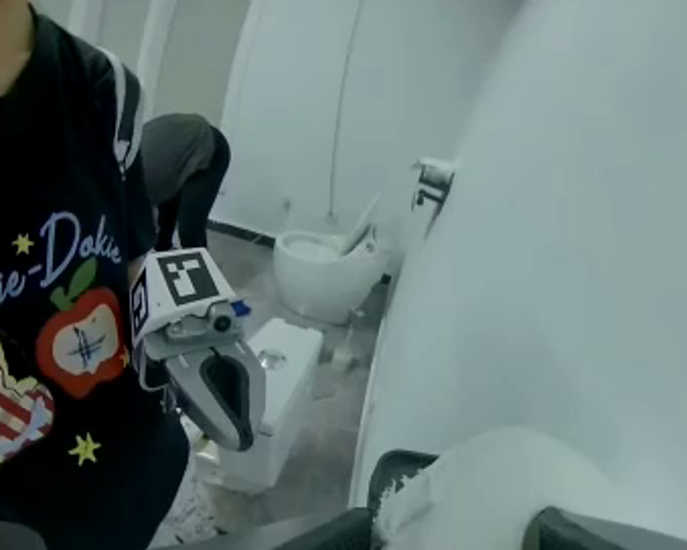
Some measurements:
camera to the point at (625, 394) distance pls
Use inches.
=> Looks like 3.3 in.
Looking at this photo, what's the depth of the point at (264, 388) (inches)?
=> Approximately 11.8 in.
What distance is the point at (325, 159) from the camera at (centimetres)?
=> The depth is 190.0 cm.
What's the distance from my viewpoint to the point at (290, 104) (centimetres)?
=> The depth is 186.4 cm.
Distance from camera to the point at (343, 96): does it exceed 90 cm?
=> Yes.
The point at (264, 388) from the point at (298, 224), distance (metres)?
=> ~1.848 m
